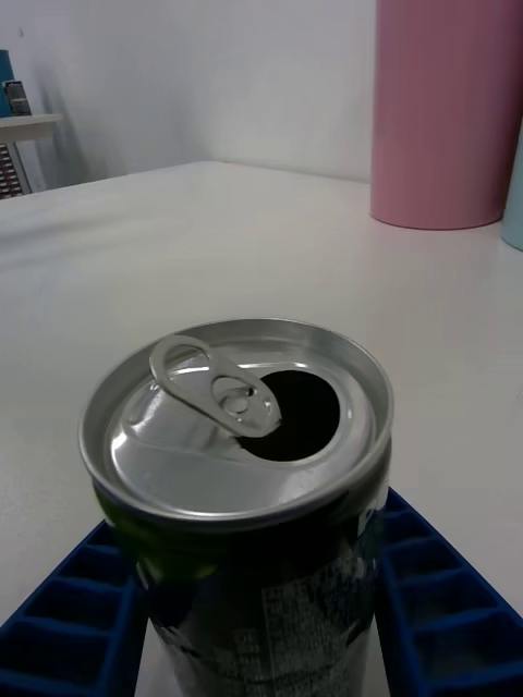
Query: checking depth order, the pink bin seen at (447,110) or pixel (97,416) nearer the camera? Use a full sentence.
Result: Between the pink bin seen at (447,110) and pixel (97,416), the one more in the foreground is pixel (97,416).
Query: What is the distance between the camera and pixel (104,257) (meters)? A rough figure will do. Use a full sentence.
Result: The range from the camera to pixel (104,257) is 0.47 m.
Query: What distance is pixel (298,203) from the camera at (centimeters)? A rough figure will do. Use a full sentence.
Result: The estimated depth of pixel (298,203) from the camera is 60 cm.
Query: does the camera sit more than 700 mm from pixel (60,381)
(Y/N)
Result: N
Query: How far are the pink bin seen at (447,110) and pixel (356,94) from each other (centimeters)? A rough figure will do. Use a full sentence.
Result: Measured point to point, the pink bin seen at (447,110) and pixel (356,94) are 28 cm apart.
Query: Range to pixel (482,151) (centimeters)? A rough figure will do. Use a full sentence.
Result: Seen from the camera, pixel (482,151) lies at a depth of 41 cm.
